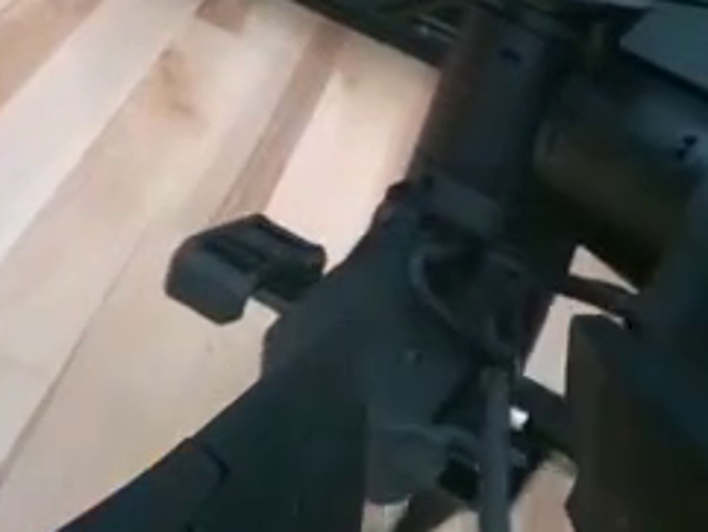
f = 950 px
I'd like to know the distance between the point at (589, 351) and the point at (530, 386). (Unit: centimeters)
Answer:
About 20.2 centimeters apart.
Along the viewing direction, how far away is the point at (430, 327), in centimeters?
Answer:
Roughly 25.0 centimeters.
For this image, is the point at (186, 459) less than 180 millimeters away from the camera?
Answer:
yes
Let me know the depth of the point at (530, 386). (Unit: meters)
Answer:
Depth: 0.296 meters.
